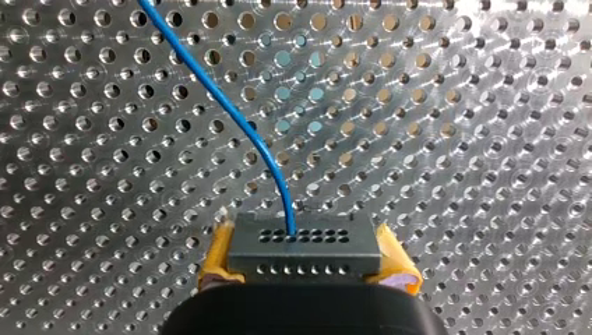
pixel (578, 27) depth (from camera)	0.268 metres
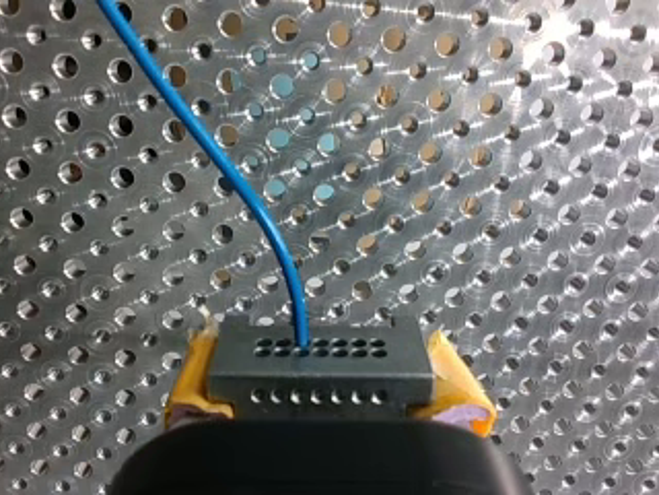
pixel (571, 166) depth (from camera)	0.292 metres
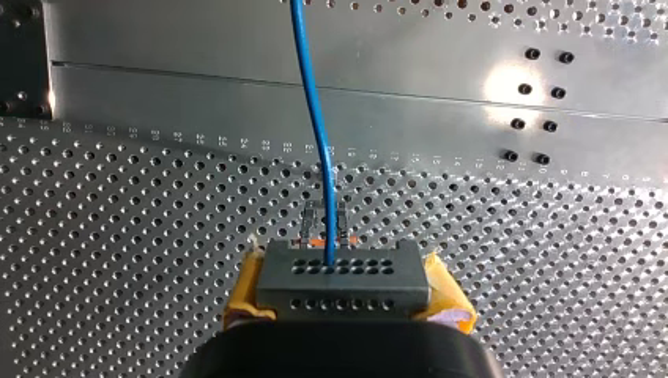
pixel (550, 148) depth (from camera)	0.441 metres
